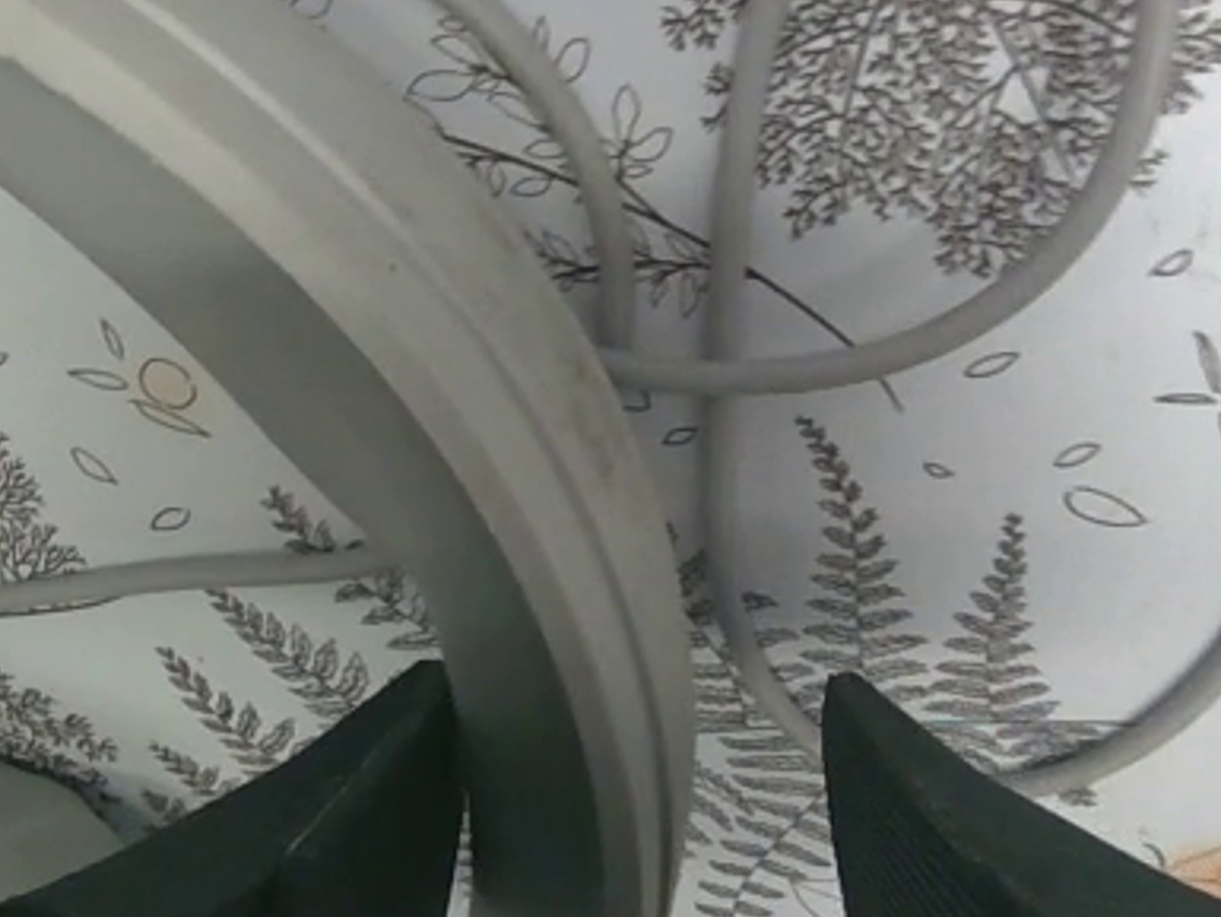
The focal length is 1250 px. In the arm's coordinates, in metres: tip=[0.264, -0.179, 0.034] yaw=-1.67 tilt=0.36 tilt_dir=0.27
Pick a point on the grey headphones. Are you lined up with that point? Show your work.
Grey headphones: at (261, 217)
Going straight down, the gripper lands at: (636, 694)
Gap right in the image ~ -0.022 m
Gap up in the image ~ 0.067 m
Image right, in the arm's axes = (cos(yaw), sin(yaw)) = (cos(-1.67), sin(-1.67)) = (-0.099, -0.995)
Image up, in the arm's axes = (-sin(yaw), cos(yaw)) = (0.995, -0.099)
Move = gap right * image right + gap up * image up = -0.022 * (-0.099, -0.995) + 0.067 * (0.995, -0.099) = (0.069, 0.015) m
New position = tip + move = (0.264, -0.179) + (0.069, 0.015) = (0.333, -0.164) m
Length of the move = sqrt(0.069**2 + 0.015**2) = 0.071 m
Lined up (within 0.02 m)? 0.071 >= 0.02, so no
